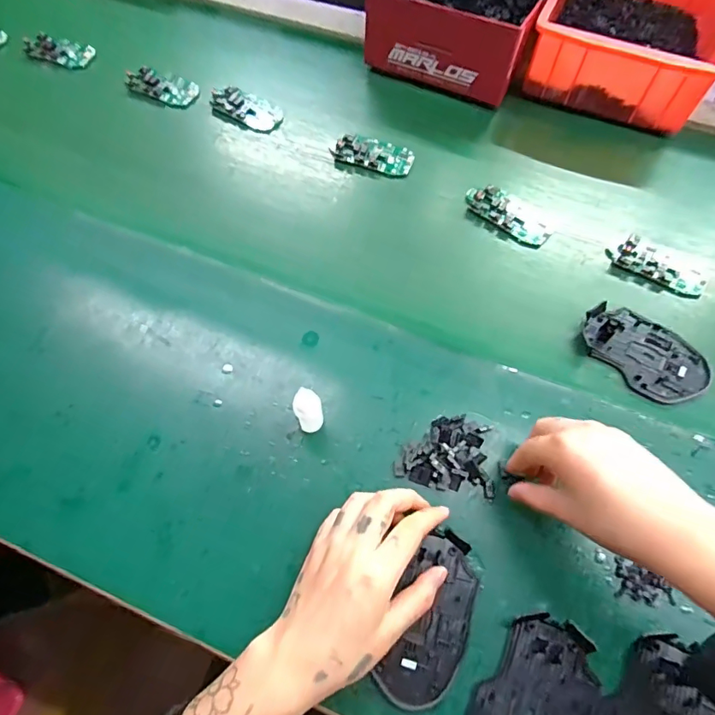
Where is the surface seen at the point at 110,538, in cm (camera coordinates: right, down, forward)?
(-19.7, 14.4, 38.4)

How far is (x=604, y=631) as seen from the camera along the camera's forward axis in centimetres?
34.9

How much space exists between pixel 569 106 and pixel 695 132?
160 mm

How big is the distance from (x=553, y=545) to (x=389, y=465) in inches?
5.54

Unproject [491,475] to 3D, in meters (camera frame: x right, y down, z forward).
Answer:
(0.109, 0.097, 0.393)

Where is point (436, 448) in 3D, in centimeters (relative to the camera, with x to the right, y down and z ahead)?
(6.5, 7.5, 39.8)

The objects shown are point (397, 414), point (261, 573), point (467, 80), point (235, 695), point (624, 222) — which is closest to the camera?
point (235, 695)

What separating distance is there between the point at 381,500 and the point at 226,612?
5.68 inches

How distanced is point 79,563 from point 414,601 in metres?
0.259

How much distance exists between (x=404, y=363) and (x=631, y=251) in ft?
0.885

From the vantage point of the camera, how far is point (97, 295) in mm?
473

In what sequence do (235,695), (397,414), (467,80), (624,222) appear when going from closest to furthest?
(235,695) → (397,414) → (624,222) → (467,80)

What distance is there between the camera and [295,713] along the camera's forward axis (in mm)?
301

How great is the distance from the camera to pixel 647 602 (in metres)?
0.357

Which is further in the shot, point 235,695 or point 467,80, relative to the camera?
point 467,80

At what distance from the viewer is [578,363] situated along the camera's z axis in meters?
0.449

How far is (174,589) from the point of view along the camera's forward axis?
367 mm

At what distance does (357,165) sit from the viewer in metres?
0.557

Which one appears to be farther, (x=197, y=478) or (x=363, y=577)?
(x=197, y=478)

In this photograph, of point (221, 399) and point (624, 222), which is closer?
point (221, 399)

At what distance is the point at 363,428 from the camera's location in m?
0.419

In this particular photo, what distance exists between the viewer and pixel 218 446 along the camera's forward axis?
1.338ft

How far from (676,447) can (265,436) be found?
35.0cm
